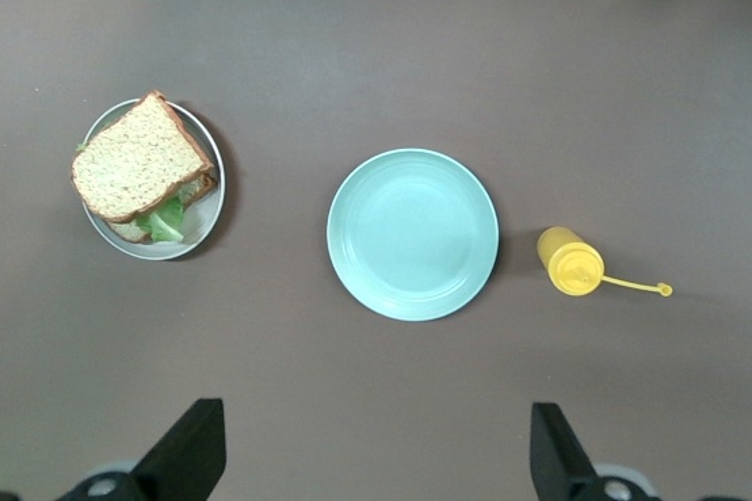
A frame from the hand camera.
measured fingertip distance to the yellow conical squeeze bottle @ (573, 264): 12.8 inches
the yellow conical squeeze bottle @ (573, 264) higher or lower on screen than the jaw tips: higher
